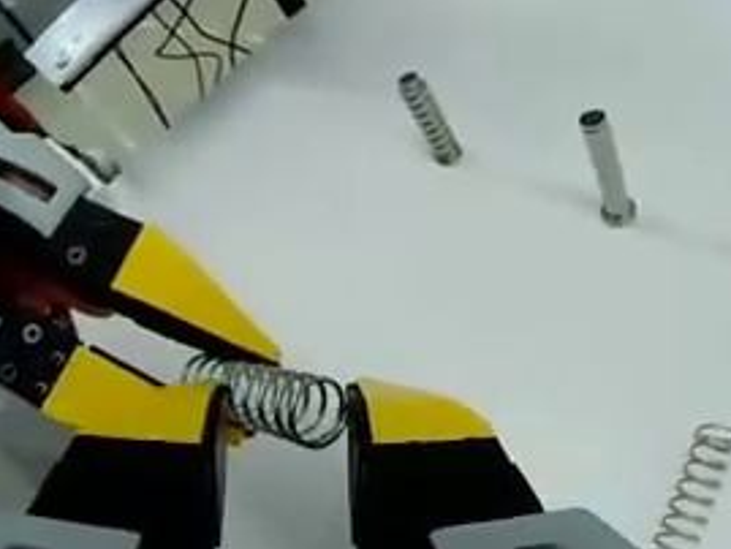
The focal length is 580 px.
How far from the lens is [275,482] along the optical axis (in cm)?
24.8

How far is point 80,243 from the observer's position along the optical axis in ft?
0.458

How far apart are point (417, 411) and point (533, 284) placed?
16.3 centimetres

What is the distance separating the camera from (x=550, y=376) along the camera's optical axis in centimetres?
22.0

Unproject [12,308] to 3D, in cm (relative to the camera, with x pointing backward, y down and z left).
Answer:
(-13.2, 1.3, 9.1)

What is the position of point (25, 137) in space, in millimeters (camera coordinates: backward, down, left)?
(-148, -38, 102)

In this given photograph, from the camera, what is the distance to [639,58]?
294 mm

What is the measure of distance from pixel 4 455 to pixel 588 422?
0.941 feet

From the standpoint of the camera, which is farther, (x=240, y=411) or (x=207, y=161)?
(x=207, y=161)

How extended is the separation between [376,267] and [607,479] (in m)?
0.166

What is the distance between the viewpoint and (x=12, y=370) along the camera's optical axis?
0.127m

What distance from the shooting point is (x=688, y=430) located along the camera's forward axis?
0.580 feet

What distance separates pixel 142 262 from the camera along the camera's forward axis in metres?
0.140

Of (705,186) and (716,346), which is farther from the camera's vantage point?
(705,186)

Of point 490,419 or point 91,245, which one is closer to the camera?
point 91,245

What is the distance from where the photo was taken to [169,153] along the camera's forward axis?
533 millimetres

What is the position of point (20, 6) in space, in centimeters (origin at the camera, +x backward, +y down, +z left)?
(-429.0, -242.0, 325.6)

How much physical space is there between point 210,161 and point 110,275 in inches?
14.08

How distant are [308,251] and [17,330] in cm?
21.9

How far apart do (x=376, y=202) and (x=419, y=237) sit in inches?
1.85

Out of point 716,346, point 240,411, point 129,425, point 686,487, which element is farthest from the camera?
point 716,346

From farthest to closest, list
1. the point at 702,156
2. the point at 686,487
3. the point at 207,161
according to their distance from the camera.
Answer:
the point at 207,161
the point at 702,156
the point at 686,487

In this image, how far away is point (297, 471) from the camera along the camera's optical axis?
24.7cm
